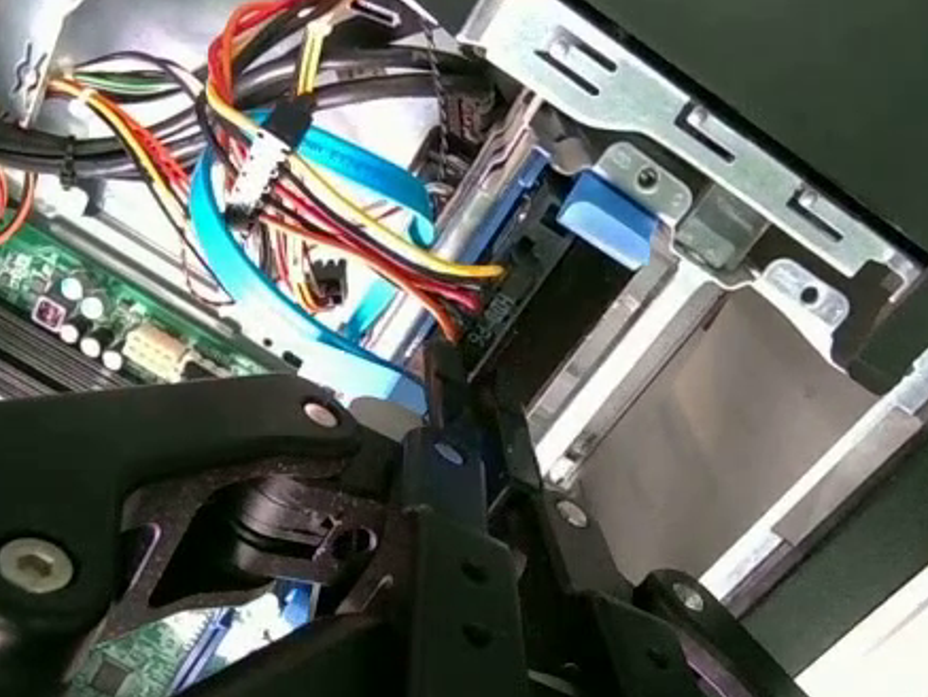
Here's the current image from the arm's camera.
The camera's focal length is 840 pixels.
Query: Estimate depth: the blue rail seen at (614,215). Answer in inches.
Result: Looks like 5.5in.
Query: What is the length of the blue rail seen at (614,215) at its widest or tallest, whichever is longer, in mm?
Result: I'd say 17mm.
